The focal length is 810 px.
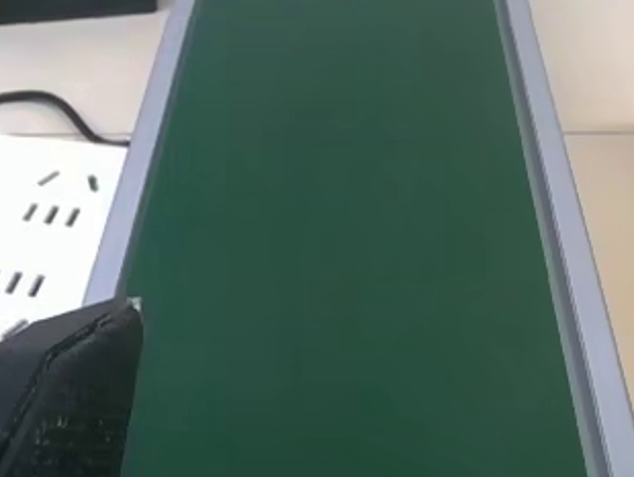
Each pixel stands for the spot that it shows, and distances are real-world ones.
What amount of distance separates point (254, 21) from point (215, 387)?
0.113m

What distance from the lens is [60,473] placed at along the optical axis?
7.3 cm

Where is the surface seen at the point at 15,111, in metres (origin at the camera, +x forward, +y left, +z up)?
(0.310, 0.114, 0.048)

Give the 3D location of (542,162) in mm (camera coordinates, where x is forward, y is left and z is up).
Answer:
(170, -48, 16)

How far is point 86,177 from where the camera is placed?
0.791 feet

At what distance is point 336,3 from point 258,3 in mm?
21

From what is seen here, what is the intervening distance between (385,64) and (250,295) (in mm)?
77

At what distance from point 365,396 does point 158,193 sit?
65 mm

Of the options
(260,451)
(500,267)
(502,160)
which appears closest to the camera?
(260,451)

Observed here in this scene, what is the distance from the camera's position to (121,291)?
0.150 meters

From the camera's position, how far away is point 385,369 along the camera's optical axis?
13.5 cm

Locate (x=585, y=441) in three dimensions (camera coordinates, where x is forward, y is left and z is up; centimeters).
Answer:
(12.4, -4.2, -3.2)

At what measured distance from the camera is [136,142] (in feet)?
0.591

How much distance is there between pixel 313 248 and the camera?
15.5 centimetres

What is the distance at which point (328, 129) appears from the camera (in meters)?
0.180

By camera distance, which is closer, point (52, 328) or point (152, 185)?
point (52, 328)

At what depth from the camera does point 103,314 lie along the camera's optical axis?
92 millimetres

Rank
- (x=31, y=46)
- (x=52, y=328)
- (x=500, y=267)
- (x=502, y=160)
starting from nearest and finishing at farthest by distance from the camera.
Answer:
(x=52, y=328) → (x=500, y=267) → (x=502, y=160) → (x=31, y=46)

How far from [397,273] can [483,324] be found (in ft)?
0.062

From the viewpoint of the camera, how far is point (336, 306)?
0.145 meters

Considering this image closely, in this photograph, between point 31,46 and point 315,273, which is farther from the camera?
point 31,46

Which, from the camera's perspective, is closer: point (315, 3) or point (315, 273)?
point (315, 273)

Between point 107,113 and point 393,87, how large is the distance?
0.502ft
